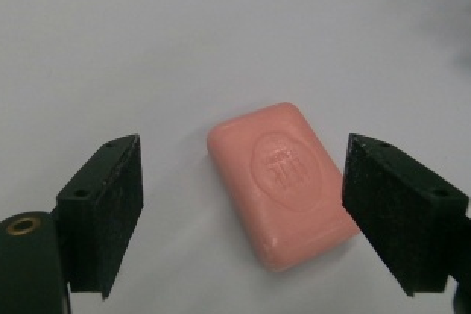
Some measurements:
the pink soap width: 2.1 inches
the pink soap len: 3.0 inches
